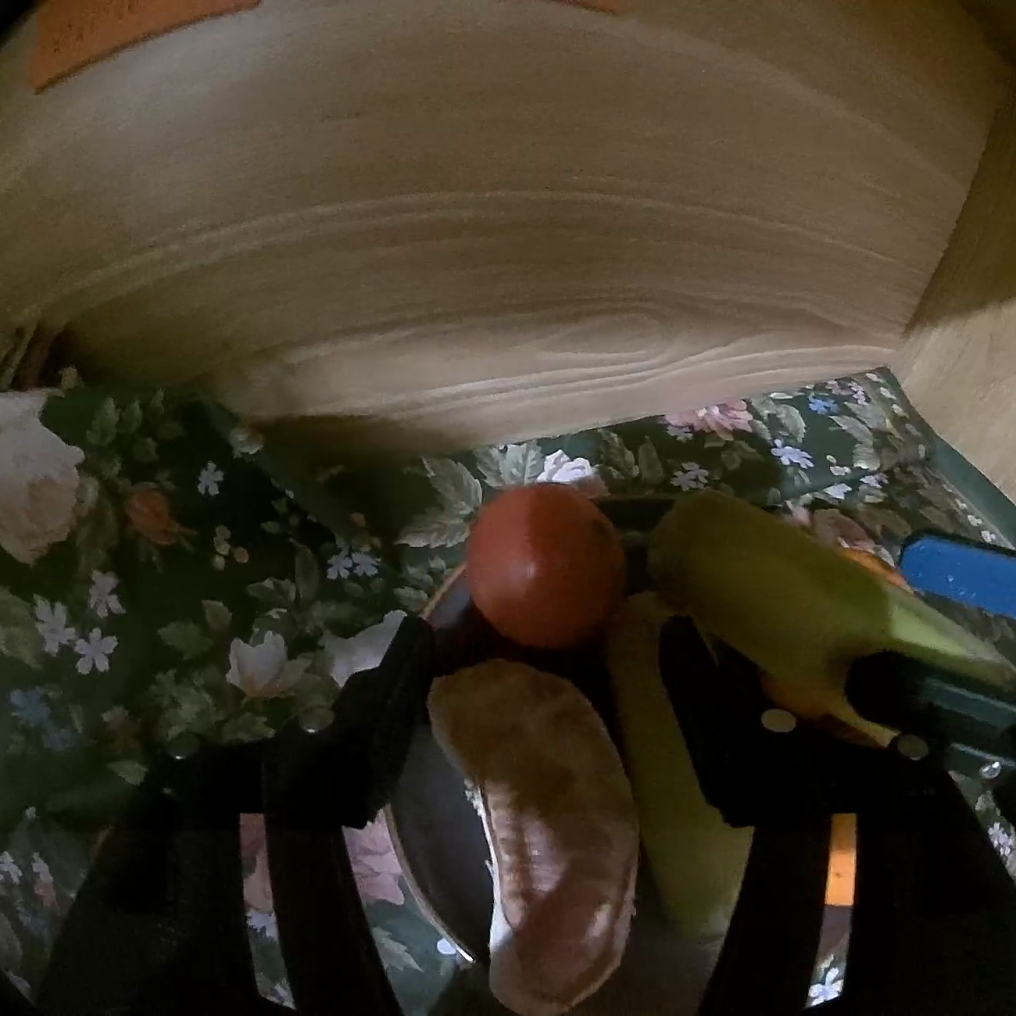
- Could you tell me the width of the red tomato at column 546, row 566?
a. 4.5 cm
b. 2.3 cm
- a
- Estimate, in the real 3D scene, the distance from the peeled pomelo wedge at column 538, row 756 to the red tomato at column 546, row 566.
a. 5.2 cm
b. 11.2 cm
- a
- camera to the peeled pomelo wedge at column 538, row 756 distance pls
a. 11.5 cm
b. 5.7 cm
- a
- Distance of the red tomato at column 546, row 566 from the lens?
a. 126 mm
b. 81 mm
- a
